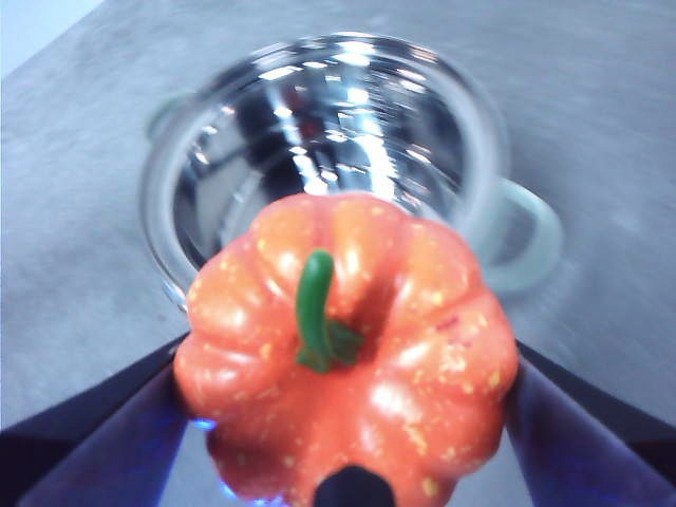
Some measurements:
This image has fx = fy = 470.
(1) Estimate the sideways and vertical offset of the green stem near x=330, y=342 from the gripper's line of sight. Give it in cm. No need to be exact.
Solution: left 0; up 2
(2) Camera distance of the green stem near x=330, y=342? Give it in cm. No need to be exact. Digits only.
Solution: 9
